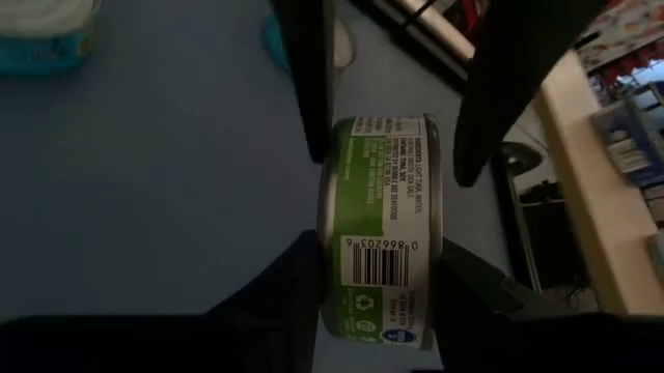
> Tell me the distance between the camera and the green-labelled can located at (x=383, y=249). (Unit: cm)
9.2 cm
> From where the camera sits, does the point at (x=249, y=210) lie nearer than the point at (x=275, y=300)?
no
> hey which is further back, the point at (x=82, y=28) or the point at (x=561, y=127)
the point at (x=561, y=127)
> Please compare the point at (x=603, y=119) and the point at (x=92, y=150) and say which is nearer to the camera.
the point at (x=92, y=150)
